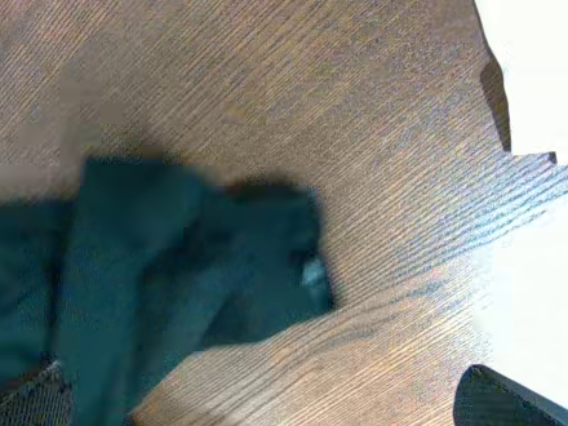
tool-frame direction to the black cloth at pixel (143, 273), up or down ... Down.
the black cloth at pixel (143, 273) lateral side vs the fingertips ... Left.
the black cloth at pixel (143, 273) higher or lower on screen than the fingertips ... Higher.
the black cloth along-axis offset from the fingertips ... 18.9 centimetres.
